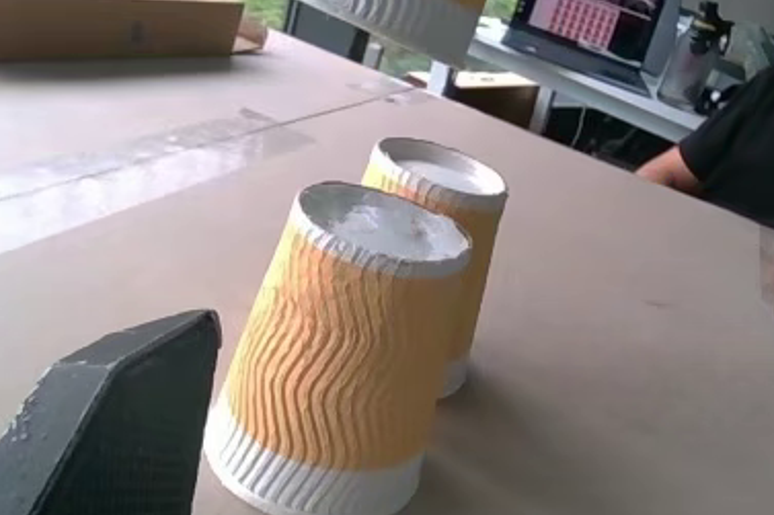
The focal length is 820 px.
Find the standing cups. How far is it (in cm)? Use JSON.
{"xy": [345, 355], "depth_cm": 22.3}
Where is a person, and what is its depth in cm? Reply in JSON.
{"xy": [756, 138], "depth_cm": 102.1}
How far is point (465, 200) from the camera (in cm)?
28.1
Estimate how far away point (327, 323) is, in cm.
22.2
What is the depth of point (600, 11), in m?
1.63
